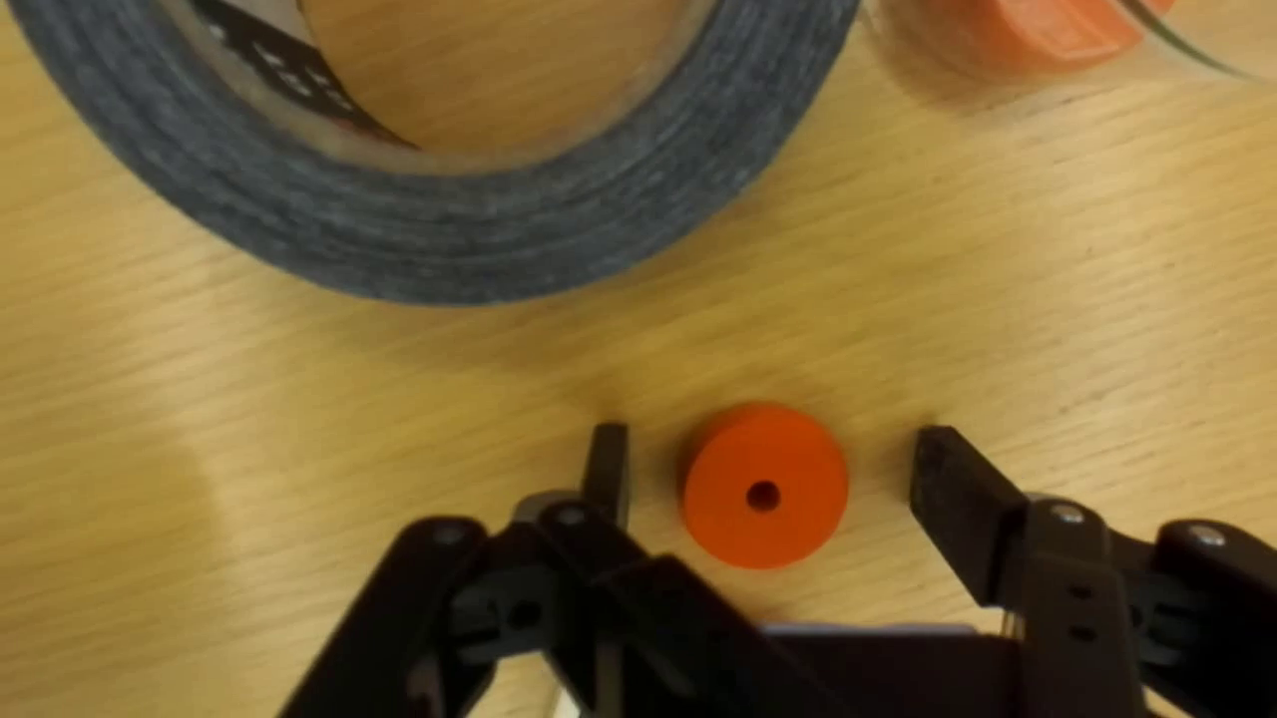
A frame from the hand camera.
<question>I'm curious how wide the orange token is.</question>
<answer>3.7cm</answer>
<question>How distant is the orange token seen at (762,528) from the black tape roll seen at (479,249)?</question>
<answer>9.0cm</answer>
